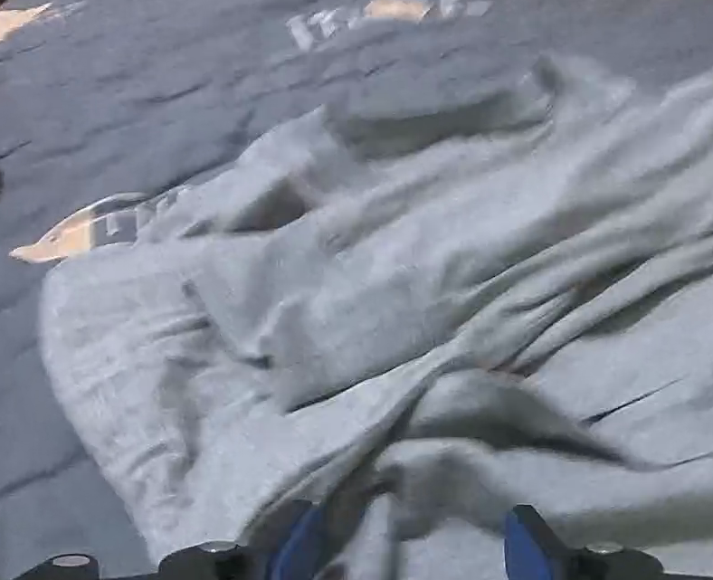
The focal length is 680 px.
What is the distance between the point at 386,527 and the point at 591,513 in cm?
6.2

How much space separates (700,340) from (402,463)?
0.14 metres

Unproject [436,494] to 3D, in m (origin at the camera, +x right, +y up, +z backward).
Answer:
(0.024, -0.062, -0.197)

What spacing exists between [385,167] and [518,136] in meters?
0.08

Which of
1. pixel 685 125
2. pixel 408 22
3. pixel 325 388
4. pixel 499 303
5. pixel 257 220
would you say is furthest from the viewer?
pixel 408 22

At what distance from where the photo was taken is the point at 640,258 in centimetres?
27.8

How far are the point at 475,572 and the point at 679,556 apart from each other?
0.07 metres

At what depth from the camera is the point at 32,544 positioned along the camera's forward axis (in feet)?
0.66

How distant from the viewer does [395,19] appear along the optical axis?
1.958 ft

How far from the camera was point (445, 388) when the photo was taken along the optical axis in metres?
0.20

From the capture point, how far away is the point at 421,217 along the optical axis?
29.6 centimetres

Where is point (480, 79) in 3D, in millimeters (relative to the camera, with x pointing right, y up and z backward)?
(91, 160, -489)

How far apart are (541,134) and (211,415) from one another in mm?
255

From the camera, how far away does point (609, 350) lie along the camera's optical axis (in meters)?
0.25

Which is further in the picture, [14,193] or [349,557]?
[14,193]

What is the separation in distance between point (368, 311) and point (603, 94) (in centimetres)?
26.0

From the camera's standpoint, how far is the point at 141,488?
19.9cm

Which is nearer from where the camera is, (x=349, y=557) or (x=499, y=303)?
(x=349, y=557)

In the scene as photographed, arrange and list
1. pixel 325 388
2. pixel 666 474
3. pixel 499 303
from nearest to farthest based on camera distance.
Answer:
pixel 666 474
pixel 325 388
pixel 499 303

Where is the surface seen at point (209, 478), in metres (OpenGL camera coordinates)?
(-0.045, -0.056, -0.197)

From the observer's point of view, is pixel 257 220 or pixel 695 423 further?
pixel 257 220

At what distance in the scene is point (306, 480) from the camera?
18.6 cm

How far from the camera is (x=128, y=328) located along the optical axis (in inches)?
9.76
